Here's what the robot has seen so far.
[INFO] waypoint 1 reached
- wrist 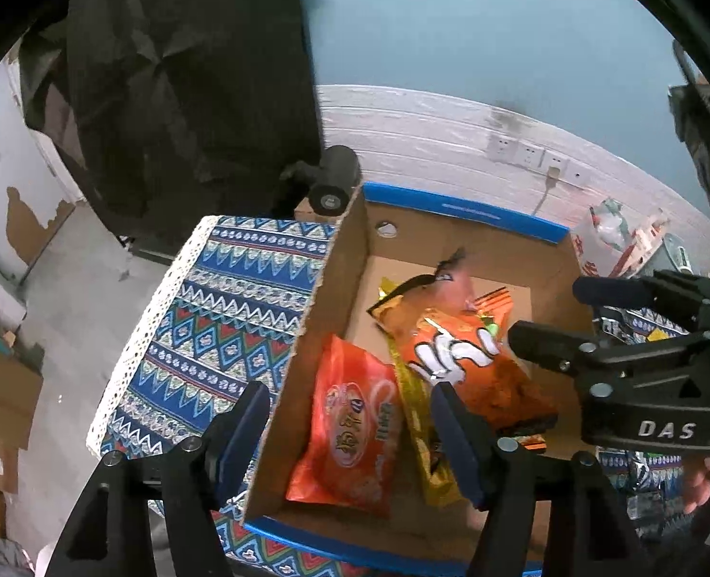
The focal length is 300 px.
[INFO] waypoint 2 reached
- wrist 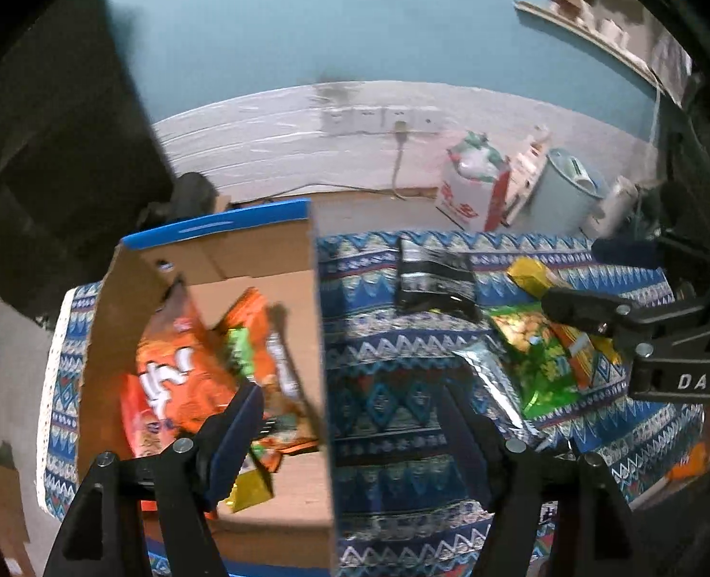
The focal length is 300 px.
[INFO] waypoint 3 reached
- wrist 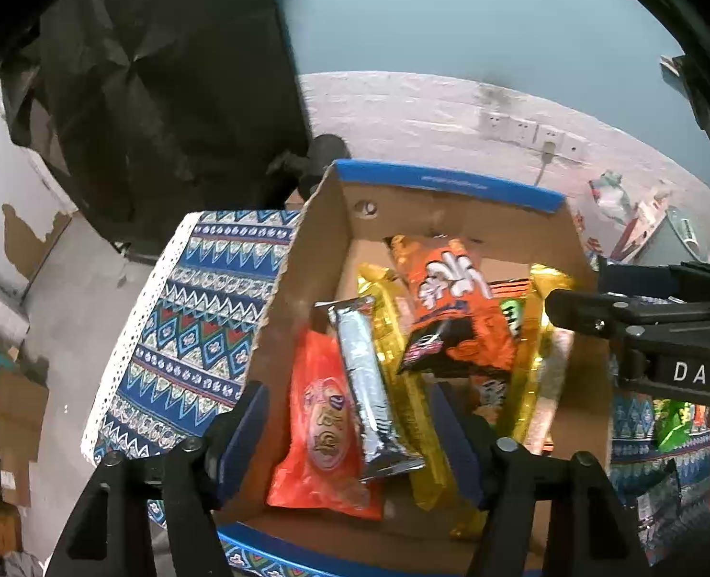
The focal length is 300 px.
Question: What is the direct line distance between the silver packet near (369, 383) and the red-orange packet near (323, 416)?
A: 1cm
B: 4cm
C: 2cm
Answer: B

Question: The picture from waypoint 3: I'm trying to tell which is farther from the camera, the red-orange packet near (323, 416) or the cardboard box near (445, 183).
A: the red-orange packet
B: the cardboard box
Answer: B

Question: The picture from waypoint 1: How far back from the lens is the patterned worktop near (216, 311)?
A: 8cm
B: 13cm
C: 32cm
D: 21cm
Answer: C

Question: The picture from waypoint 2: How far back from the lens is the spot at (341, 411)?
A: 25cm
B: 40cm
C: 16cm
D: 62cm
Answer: A

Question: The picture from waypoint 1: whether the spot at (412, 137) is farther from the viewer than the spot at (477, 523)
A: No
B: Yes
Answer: B

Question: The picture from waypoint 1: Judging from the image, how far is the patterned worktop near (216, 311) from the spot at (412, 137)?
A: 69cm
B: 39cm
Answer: A

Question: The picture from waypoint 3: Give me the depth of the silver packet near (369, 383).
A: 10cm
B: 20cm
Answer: B

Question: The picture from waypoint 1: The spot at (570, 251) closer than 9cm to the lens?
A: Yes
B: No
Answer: B

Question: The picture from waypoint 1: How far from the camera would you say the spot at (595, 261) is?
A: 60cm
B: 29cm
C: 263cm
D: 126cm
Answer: A

